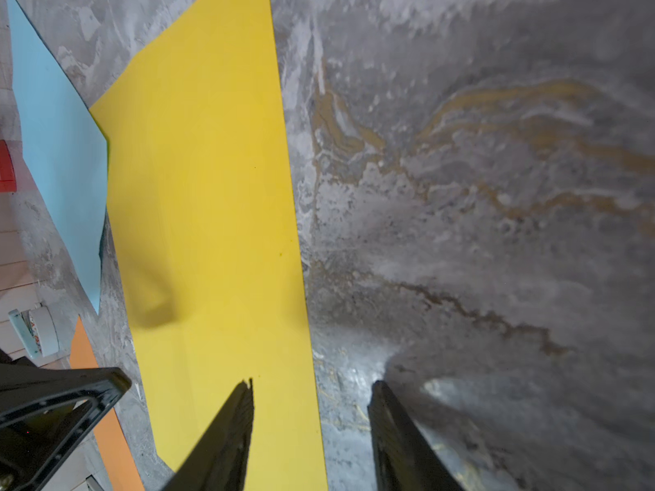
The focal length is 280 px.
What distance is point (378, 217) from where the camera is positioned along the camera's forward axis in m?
0.089

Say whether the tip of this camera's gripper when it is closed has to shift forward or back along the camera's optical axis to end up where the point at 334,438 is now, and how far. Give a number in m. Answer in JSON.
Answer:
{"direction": "forward", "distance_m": 0.023}

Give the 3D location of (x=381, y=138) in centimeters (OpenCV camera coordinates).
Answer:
(1.6, -3.0, 8.3)

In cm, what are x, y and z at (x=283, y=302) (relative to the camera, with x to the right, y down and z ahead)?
(-2.0, 2.4, 12.2)

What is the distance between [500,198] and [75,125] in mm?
329

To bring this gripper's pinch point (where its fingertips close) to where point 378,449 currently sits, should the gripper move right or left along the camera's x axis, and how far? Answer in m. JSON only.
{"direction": "right", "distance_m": 0.021}

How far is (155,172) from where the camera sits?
16.6 centimetres

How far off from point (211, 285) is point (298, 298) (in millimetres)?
66

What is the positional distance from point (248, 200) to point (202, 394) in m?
0.139

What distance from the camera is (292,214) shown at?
109mm

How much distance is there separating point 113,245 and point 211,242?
156mm

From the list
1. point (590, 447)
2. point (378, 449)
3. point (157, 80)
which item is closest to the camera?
point (590, 447)

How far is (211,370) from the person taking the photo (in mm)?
171

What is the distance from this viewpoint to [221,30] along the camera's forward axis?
0.112 meters

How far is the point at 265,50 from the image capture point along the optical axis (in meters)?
0.101

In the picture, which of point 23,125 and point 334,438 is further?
point 23,125

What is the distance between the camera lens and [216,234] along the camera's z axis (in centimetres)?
14.1

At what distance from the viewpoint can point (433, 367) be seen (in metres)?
0.088

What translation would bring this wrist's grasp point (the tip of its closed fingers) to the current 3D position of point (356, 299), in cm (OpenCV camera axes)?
(1.5, -3.2, 0.4)

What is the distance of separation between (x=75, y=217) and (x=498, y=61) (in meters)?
0.391

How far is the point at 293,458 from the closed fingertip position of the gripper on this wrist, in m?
0.068

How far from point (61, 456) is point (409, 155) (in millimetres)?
218

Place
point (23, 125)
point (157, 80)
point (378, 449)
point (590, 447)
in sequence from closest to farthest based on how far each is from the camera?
point (590, 447) → point (378, 449) → point (157, 80) → point (23, 125)

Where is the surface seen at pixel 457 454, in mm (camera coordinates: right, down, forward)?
(41, 61, 89)

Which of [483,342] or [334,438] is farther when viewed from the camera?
[334,438]

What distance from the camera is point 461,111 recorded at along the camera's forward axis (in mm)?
71
